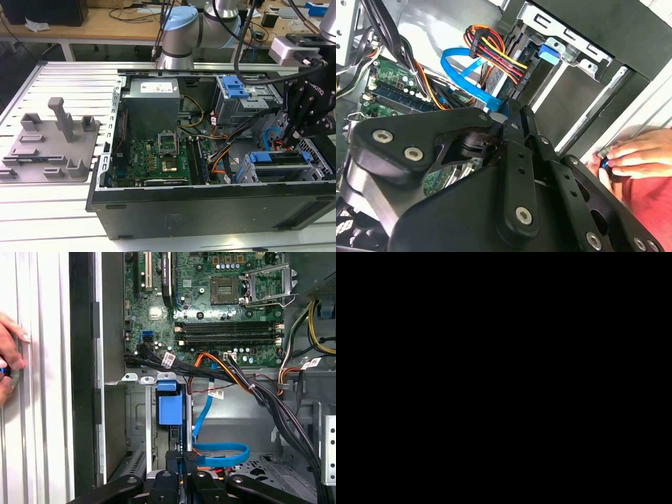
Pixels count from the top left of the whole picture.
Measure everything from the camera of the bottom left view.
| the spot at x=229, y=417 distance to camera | 0.344 meters. |
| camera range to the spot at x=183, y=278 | 0.327 meters. |
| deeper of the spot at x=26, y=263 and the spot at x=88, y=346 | The spot at x=26, y=263. |
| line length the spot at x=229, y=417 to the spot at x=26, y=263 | 0.446 meters. |
